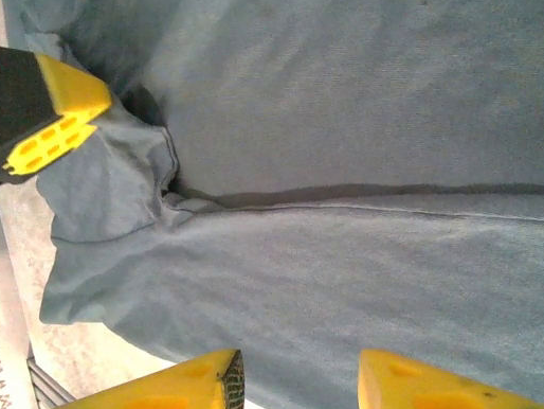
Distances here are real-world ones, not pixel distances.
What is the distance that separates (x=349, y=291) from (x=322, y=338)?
3.6cm

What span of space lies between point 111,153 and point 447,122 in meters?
0.217

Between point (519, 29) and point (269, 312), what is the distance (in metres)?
0.183

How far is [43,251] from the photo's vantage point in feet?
1.680

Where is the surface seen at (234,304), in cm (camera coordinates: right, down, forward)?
(-2.3, 6.3, 26.3)

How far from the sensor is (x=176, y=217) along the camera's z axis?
0.916ft

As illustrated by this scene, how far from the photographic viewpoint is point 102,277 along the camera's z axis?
1.241 feet

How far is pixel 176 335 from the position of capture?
32.2 centimetres

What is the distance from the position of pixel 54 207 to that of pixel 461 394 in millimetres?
427

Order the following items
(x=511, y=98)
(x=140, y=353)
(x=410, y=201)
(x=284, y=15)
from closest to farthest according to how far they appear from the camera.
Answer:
(x=511, y=98) < (x=410, y=201) < (x=284, y=15) < (x=140, y=353)

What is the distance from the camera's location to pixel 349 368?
206mm

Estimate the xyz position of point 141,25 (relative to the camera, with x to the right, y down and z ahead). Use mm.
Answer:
(-83, -113, 271)

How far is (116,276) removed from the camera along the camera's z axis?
14.22 inches

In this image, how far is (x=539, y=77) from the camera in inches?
4.96

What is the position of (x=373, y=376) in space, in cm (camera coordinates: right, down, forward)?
(1.9, 3.3, 7.7)

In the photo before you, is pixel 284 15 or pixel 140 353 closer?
pixel 284 15

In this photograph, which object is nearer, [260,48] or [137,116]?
[260,48]

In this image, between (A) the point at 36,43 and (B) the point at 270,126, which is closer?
(B) the point at 270,126

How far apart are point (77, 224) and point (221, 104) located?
0.737 feet

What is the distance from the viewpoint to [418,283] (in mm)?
170

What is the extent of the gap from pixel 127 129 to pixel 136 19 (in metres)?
0.072

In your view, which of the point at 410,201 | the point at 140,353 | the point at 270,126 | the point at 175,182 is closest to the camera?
the point at 410,201

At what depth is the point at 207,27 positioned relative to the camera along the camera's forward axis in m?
0.227
